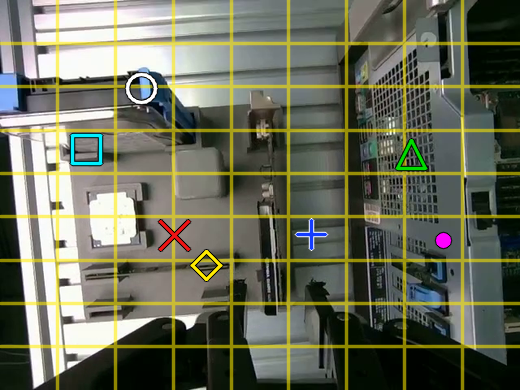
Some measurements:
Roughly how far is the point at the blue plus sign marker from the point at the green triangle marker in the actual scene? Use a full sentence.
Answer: Taking depth into account, the point at the blue plus sign marker and the point at the green triangle marker are 13.9 centimeters apart.
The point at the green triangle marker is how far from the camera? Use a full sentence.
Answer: The z-distance from the camera to the point at the green triangle marker is 21.6 centimeters.
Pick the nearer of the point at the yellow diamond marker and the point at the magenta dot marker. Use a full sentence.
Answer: Of the point at the yellow diamond marker and the point at the magenta dot marker, the one in front from the camera's view is the point at the magenta dot marker.
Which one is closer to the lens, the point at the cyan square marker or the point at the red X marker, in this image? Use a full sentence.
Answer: Of the point at the red X marker and the point at the cyan square marker, the one nearer the lens is the point at the cyan square marker.
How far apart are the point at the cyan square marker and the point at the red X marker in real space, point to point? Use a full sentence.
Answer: The Euclidean distance from the point at the cyan square marker to the point at the red X marker measures 11.3 centimeters.
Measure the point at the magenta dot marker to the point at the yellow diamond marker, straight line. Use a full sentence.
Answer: Between the point at the magenta dot marker and the point at the yellow diamond marker, the distance is 19.8 centimeters.
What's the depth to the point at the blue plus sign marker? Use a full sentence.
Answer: The distance from the camera to the point at the blue plus sign marker comes out to 32.8 centimeters.
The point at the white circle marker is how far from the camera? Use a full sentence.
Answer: In this image, the depth of the point at the white circle marker is roughly 16.3 centimeters.
